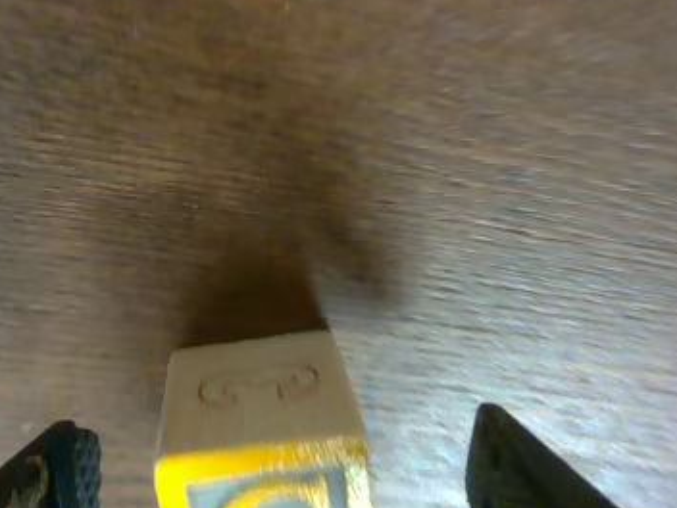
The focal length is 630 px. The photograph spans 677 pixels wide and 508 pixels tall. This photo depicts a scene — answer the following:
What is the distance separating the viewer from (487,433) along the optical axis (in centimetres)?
8.6

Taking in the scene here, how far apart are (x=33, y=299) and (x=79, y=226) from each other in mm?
16

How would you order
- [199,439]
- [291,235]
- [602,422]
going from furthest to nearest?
1. [602,422]
2. [291,235]
3. [199,439]

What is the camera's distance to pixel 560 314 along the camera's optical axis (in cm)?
12.1

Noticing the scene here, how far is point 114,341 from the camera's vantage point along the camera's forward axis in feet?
0.362

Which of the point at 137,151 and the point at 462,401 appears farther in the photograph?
the point at 462,401

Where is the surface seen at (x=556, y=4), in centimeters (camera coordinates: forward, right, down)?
(10.2, 3.4, -3.9)

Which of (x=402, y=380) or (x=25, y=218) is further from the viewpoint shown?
(x=402, y=380)

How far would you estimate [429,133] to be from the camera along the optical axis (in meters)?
0.106

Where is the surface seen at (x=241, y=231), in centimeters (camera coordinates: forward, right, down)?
(10.7, -1.7, -0.4)

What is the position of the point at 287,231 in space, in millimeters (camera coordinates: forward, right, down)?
(108, -9, -4)

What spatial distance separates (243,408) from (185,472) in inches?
0.49

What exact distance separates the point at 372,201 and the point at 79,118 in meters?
0.051

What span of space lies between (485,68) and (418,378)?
0.187ft

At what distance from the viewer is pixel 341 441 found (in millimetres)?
87

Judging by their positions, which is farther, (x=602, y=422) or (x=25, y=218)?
(x=602, y=422)

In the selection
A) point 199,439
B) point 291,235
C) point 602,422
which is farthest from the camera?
point 602,422

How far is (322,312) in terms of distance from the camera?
0.114 meters

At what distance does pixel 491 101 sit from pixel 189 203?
53 mm

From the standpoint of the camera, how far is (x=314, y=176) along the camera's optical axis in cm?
10.6

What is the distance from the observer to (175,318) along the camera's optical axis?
11.1 centimetres

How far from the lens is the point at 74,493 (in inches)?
3.12

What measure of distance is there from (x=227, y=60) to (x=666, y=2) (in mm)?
71
